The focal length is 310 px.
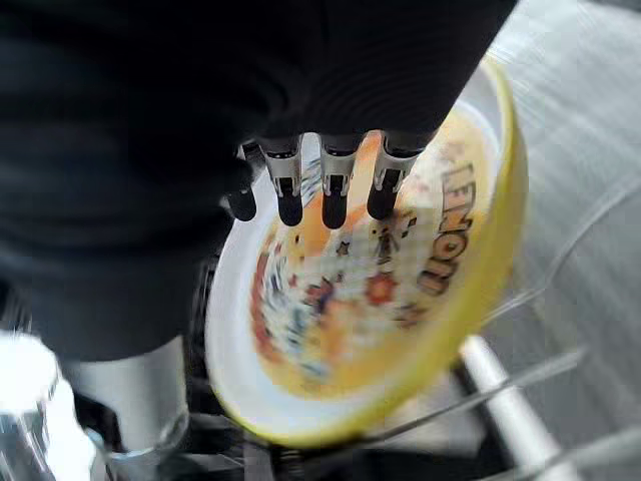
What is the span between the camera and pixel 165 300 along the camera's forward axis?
0.213 ft

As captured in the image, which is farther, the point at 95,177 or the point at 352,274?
the point at 352,274

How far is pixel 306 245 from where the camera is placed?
21.3cm

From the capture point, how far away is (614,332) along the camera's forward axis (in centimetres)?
21.7

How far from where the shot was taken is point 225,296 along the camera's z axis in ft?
0.670

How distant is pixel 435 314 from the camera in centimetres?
14.0

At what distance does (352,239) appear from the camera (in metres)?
0.191

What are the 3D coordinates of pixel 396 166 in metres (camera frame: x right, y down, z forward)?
(0.037, -0.037, 0.129)

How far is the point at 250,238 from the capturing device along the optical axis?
230 millimetres

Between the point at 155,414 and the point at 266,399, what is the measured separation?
8.2 centimetres

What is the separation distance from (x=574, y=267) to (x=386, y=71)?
265 millimetres

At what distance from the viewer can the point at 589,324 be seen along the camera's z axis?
0.229 m

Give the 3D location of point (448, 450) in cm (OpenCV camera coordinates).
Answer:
(8.2, 11.2, 18.3)

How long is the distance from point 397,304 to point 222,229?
0.117 meters

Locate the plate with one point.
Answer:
(401, 301)

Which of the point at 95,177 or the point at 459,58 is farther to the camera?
the point at 459,58

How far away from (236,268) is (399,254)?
0.109 metres
